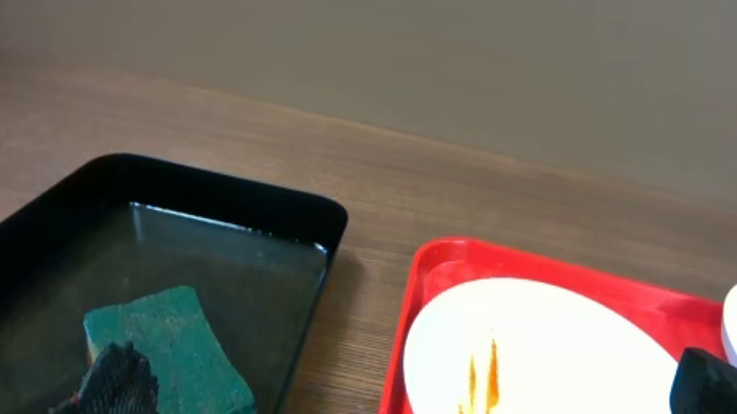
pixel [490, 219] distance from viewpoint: 48 cm.
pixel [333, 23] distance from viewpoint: 56 cm.
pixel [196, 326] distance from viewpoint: 28 cm.
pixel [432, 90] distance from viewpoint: 58 cm.
